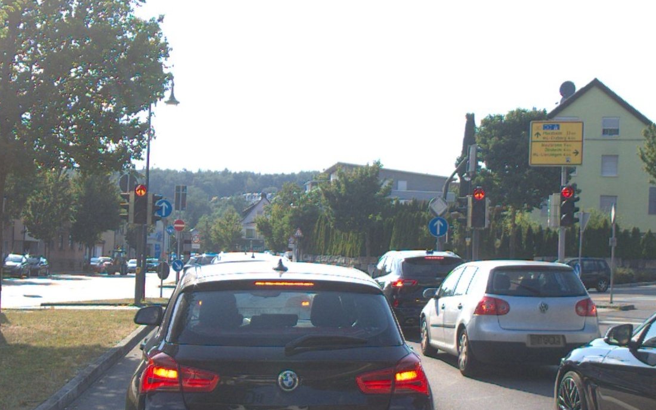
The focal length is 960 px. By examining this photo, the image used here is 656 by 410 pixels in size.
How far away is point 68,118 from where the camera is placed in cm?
1661

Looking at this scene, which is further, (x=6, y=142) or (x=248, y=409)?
(x=6, y=142)

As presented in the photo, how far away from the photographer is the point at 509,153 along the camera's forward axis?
5412 centimetres

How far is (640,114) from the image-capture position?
233ft

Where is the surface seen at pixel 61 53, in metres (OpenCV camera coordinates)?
(-4.34, -2.36, 15.50)

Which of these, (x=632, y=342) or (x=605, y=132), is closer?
(x=632, y=342)

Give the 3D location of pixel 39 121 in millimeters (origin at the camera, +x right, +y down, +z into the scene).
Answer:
(-4585, -1272, 15062)

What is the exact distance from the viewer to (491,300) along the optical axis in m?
12.3

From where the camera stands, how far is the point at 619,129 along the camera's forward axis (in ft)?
234

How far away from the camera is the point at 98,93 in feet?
54.4

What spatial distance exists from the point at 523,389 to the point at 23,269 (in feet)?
190

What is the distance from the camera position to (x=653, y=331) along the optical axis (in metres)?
6.85

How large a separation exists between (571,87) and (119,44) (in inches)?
2595

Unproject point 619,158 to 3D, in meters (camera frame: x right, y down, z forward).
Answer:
(20.69, -3.12, 71.07)

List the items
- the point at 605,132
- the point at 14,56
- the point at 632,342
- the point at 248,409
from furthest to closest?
the point at 605,132
the point at 14,56
the point at 632,342
the point at 248,409

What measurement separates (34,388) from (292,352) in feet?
17.9

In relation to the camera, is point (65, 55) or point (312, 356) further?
point (65, 55)

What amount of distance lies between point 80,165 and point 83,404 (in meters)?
8.75

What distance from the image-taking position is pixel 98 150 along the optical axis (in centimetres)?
1698

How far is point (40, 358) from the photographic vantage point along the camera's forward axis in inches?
482

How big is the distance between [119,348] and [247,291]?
366 inches

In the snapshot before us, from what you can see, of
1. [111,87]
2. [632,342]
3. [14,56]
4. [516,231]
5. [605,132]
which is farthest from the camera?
[605,132]

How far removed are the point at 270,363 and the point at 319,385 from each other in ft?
0.90
